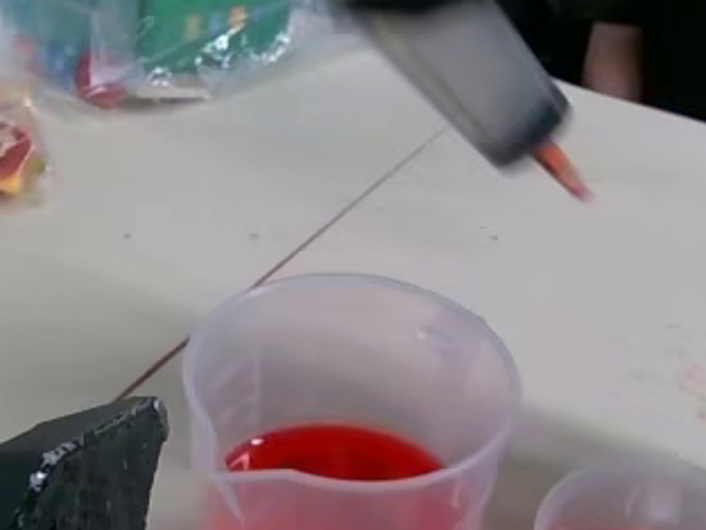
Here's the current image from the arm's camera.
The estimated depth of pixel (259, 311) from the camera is 276 millimeters.
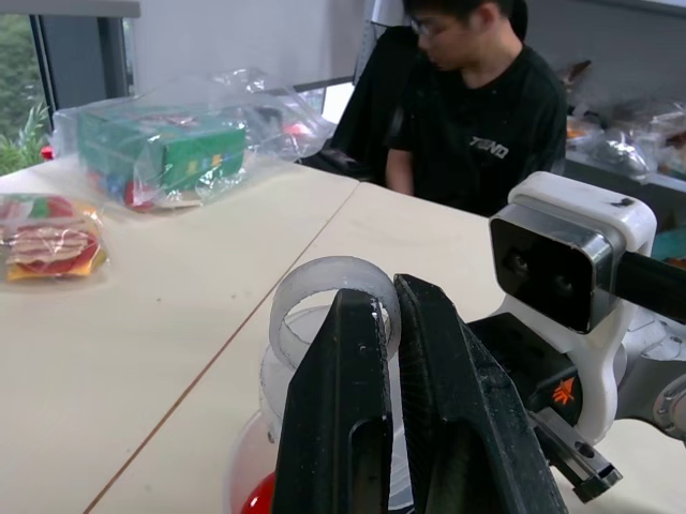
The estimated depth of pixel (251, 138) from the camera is 613 millimeters.
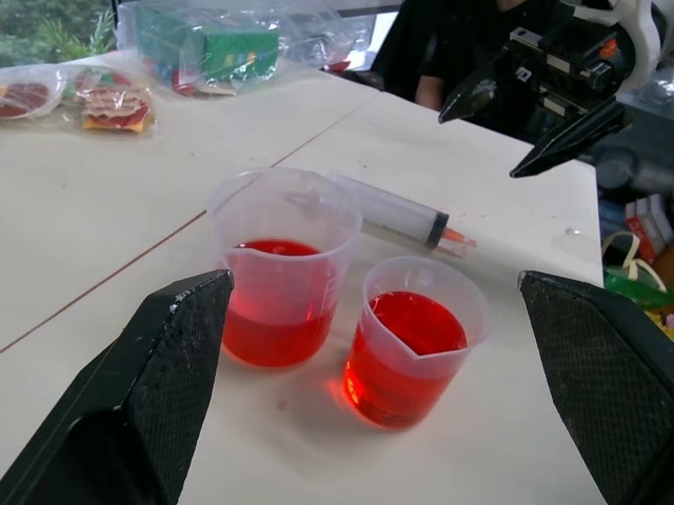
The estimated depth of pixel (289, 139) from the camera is 539 millimeters.
